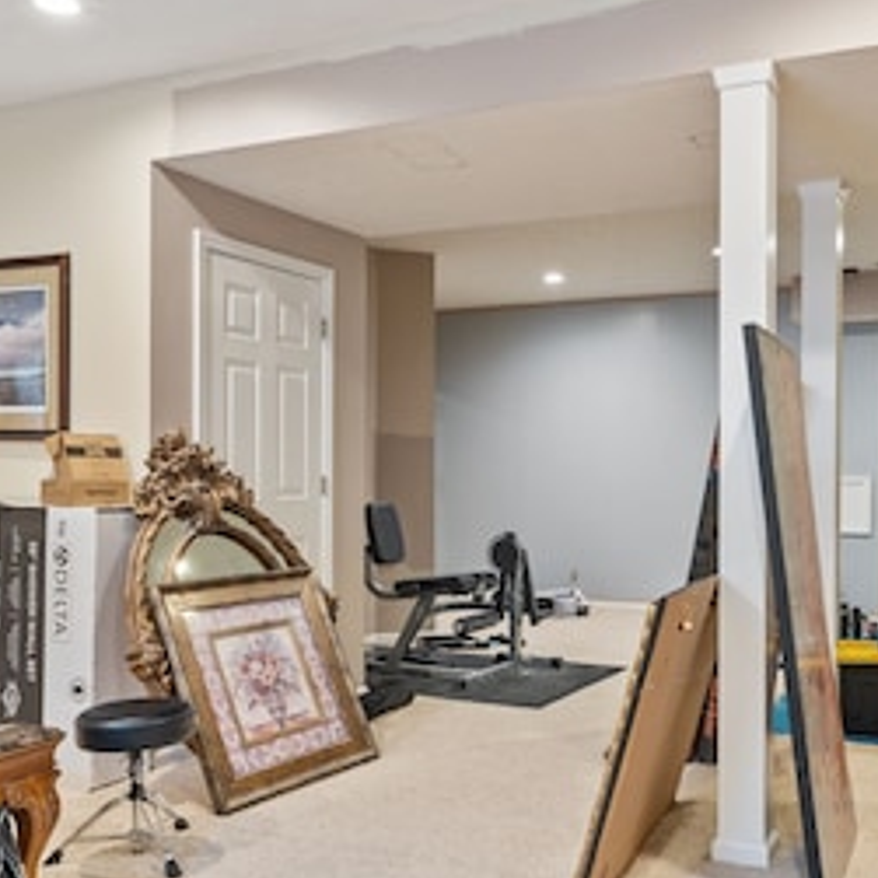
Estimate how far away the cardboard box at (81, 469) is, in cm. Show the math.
Endpoints: (41, 483), (134, 482)
Real span ≈ 35.0 cm
Apparent span = √((134 − 41)² + (483 − 482)²) = 93 px
Focal length ≈ 1060 px
Depth = focal length × real span ÷ apparent span = 1060 × 35.0 ÷ 93 = 398.9 cm
